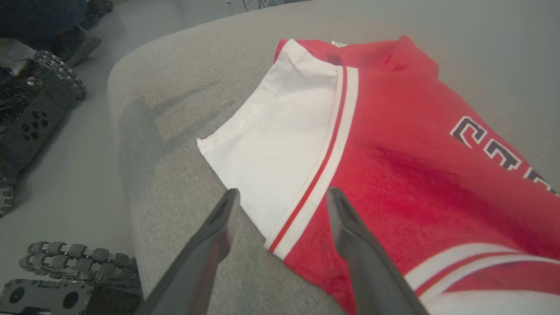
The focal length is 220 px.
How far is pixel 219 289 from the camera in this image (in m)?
0.148

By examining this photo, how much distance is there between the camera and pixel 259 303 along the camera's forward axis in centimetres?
13.9

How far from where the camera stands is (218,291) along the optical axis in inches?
5.80

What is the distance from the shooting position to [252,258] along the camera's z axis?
0.154 meters

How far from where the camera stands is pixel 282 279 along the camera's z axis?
0.475 ft

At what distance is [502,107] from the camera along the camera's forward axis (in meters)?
0.224

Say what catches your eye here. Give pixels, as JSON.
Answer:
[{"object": "white sleeve", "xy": [280, 144]}]
